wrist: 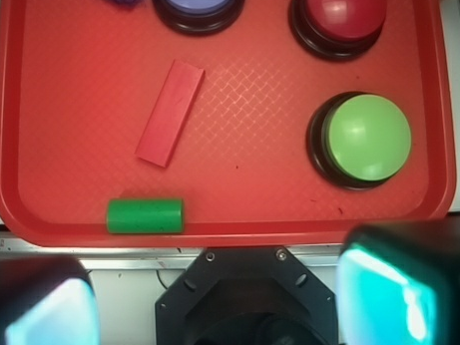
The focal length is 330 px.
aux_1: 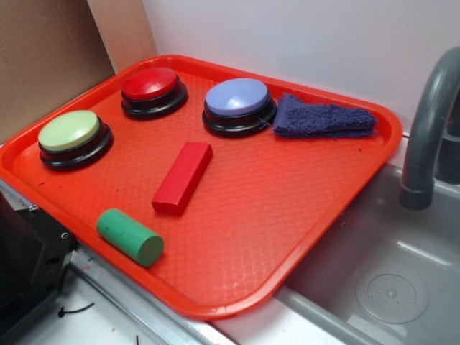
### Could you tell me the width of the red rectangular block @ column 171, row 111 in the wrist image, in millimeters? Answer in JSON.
{"answer_mm": 29}

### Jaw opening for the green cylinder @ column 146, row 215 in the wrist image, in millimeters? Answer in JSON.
{"answer_mm": 27}

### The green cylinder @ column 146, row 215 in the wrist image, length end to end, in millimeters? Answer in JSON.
{"answer_mm": 60}

